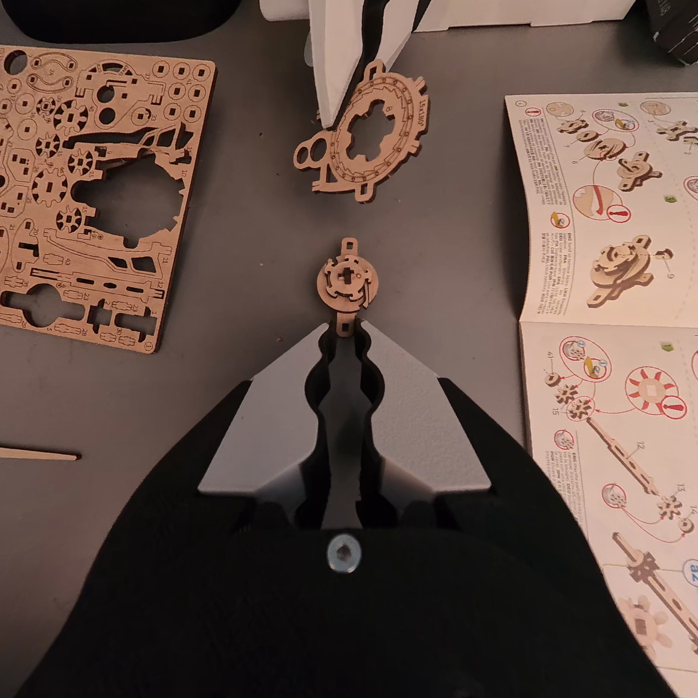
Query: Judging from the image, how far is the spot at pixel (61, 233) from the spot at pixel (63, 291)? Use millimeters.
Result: About 33 mm
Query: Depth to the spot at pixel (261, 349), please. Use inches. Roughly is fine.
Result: About 6 in
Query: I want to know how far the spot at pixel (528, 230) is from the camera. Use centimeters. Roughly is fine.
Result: About 16 cm
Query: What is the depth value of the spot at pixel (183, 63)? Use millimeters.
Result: About 164 mm
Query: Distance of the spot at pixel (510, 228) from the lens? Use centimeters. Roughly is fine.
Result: About 16 cm
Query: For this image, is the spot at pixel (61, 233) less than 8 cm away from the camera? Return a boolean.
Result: False
